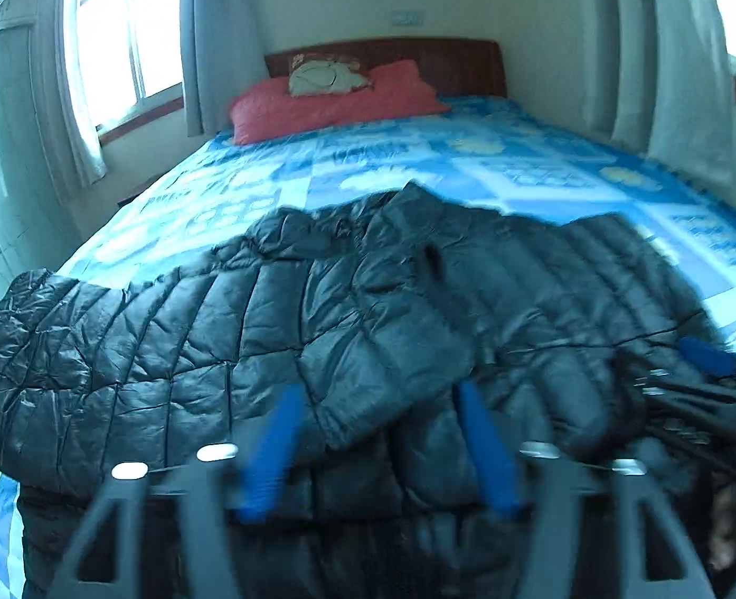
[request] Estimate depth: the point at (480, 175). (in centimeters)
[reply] 44.7 cm
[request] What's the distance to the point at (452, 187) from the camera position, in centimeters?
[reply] 41.2 cm
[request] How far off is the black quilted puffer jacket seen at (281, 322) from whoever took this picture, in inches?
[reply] 8.5 in
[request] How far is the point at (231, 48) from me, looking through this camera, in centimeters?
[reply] 105.4 cm
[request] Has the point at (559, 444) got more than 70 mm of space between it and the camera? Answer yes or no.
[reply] Yes
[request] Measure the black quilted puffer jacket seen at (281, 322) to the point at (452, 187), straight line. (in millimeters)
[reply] 311 mm
